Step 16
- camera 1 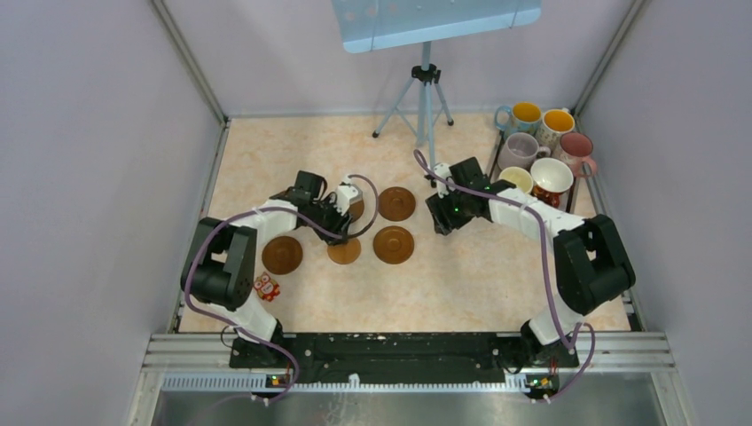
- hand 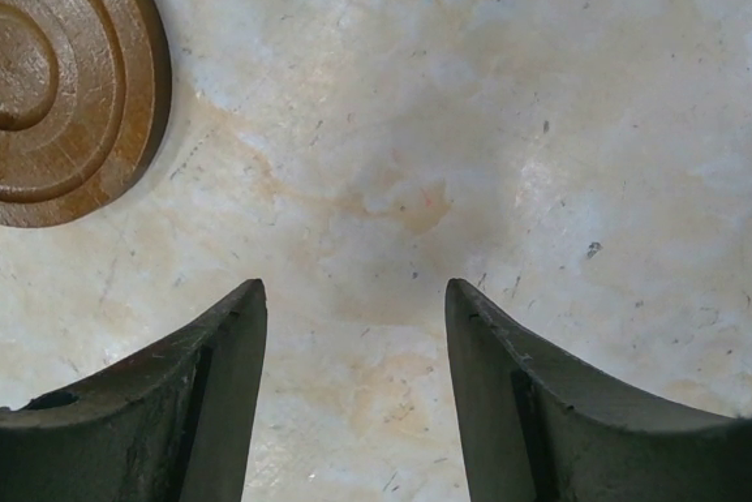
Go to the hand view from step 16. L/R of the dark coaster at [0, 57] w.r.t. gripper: left
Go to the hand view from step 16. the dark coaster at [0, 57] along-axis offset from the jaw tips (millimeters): 76
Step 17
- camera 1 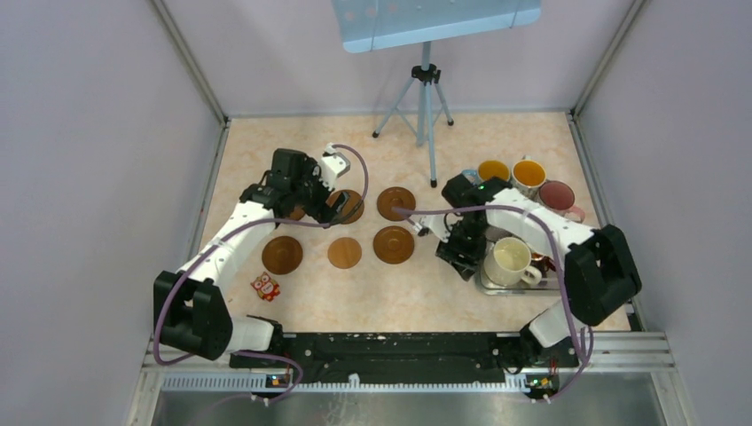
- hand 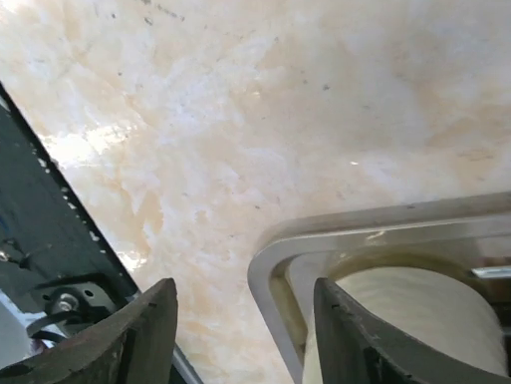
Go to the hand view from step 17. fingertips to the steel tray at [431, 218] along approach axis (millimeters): 53
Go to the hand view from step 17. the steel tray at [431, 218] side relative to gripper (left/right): right
